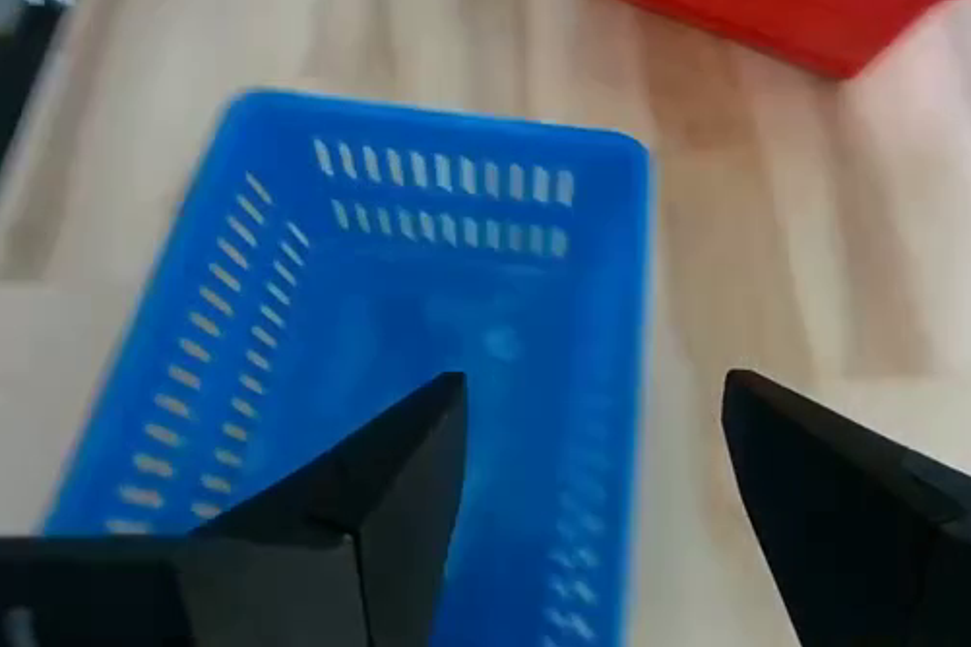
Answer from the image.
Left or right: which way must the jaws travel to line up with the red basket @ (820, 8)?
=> right
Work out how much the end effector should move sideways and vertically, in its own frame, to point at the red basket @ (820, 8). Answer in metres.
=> right: 0.088 m / up: 0.076 m
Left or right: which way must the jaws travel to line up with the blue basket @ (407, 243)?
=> left
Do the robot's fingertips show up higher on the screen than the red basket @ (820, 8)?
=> no
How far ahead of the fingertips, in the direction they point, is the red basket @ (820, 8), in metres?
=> 0.161 m
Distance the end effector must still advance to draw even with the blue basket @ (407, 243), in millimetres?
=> 106 mm
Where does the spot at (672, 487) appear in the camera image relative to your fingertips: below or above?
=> below
